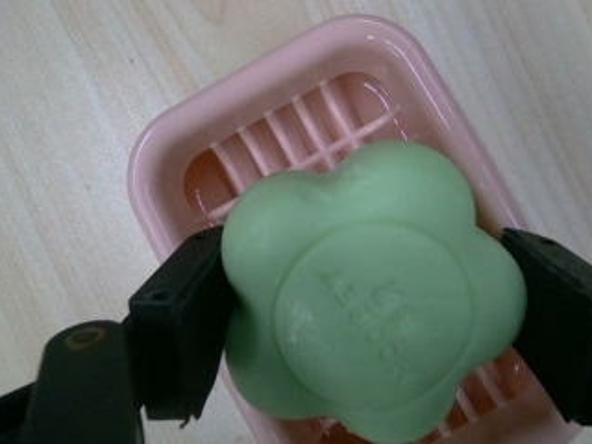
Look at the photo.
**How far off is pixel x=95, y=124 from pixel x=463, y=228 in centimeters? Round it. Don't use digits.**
thirteen centimetres

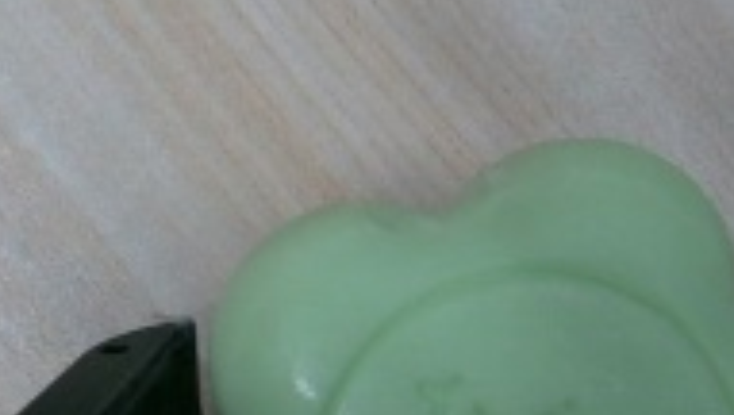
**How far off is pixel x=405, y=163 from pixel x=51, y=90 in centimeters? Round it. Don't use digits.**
five centimetres

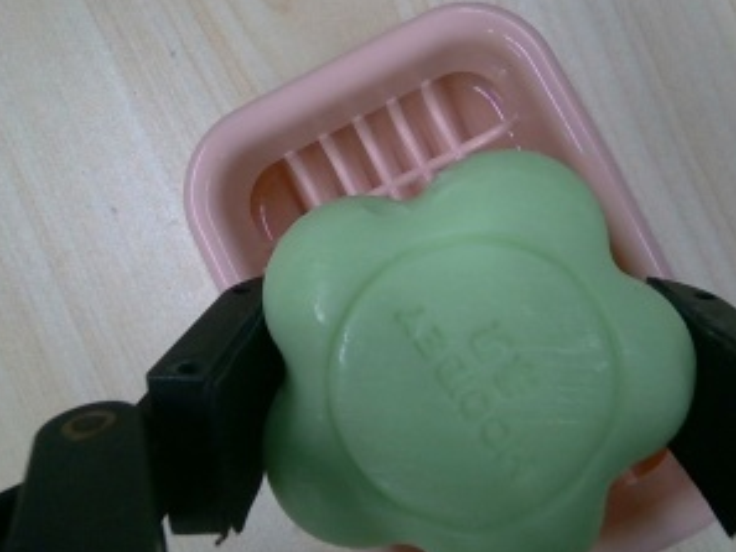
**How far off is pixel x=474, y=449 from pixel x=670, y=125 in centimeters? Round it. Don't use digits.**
eleven centimetres

